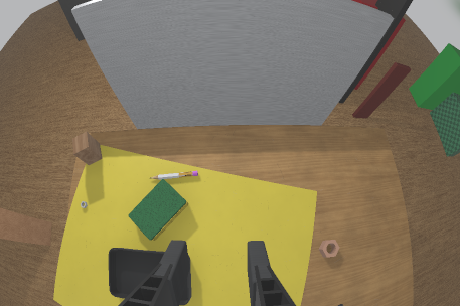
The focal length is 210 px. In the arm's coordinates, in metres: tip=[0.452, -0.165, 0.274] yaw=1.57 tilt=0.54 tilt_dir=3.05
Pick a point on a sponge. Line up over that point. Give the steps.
Sponge: at (158, 209)
Where the gripper would land: (221, 246)
Gap right in the picture ~ -0.107 m
Gap up in the picture ~ 0.059 m
Picture right, in the arm's axes = (cos(yaw), sin(yaw)) = (cos(1.57), sin(1.57)) = (0.001, 1.000)
Picture up, in the arm's axes = (-sin(yaw), cos(yaw)) = (-1.000, 0.001)
Move = gap right * picture right + gap up * picture up = -0.107 * (0.001, 1.000) + 0.059 * (-1.000, 0.001) = (-0.059, -0.107) m
Target = tip + move = (0.452, -0.165) + (-0.059, -0.107) = (0.393, -0.272) m
Length of the move = sqrt((-0.059)**2 + (-0.107)**2) = 0.122 m
Lined up before the move (within 0.02 m)? 0.122 >= 0.02, so no
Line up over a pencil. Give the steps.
Pencil: at (176, 175)
Where the gripper would land: (221, 246)
Gap right in the picture ~ -0.083 m
Gap up in the picture ~ 0.127 m
Picture right, in the arm's axes = (cos(yaw), sin(yaw)) = (cos(1.57), sin(1.57)) = (0.001, 1.000)
Picture up, in the arm's axes = (-sin(yaw), cos(yaw)) = (-1.000, 0.001)
Move = gap right * picture right + gap up * picture up = -0.083 * (0.001, 1.000) + 0.127 * (-1.000, 0.001) = (-0.127, -0.083) m
Target = tip + move = (0.452, -0.165) + (-0.127, -0.083) = (0.325, -0.248) m
Length of the move = sqrt((-0.127)**2 + (-0.083)**2) = 0.152 m
Lined up before the move (within 0.02 m)? 0.152 >= 0.02, so no
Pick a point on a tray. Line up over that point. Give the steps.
Tray: at (136, 270)
Where the gripper would land: (221, 246)
Gap right in the picture ~ -0.154 m
Gap up in the picture ~ -0.053 m
Picture right, in the arm's axes = (cos(yaw), sin(yaw)) = (cos(1.57), sin(1.57)) = (0.001, 1.000)
Picture up, in the arm's axes = (-sin(yaw), cos(yaw)) = (-1.000, 0.001)
Move = gap right * picture right + gap up * picture up = -0.154 * (0.001, 1.000) + (-0.053) * (-1.000, 0.001) = (0.053, -0.154) m
Target = tip + move = (0.452, -0.165) + (0.053, -0.154) = (0.505, -0.319) m
Length of the move = sqrt(0.053**2 + (-0.154)**2) = 0.163 m
Lined up before the move (within 0.02 m)? 0.163 >= 0.02, so no
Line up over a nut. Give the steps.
Nut: at (333, 249)
Where the gripper would land: (221, 246)
Gap right in the picture ~ 0.208 m
Gap up in the picture ~ -0.020 m
Picture right, in the arm's axes = (cos(yaw), sin(yaw)) = (cos(1.57), sin(1.57)) = (0.001, 1.000)
Picture up, in the arm's axes = (-sin(yaw), cos(yaw)) = (-1.000, 0.001)
Move = gap right * picture right + gap up * picture up = 0.208 * (0.001, 1.000) + (-0.020) * (-1.000, 0.001) = (0.020, 0.208) m
Target = tip + move = (0.452, -0.165) + (0.020, 0.208) = (0.472, 0.043) m
Length of the move = sqrt(0.020**2 + 0.208**2) = 0.209 m
Lined up before the move (within 0.02 m)? 0.209 >= 0.02, so no
